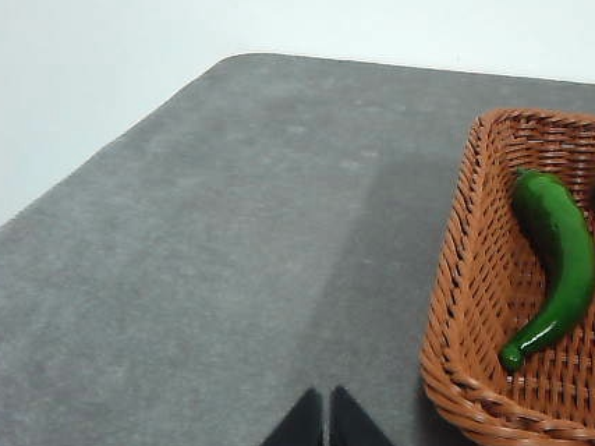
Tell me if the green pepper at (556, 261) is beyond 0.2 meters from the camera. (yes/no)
yes
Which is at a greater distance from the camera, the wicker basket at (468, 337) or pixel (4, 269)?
pixel (4, 269)
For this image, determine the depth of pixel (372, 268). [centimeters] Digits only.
36.7
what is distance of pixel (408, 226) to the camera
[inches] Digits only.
16.1
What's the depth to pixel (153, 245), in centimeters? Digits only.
38.5
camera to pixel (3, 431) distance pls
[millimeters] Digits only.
261
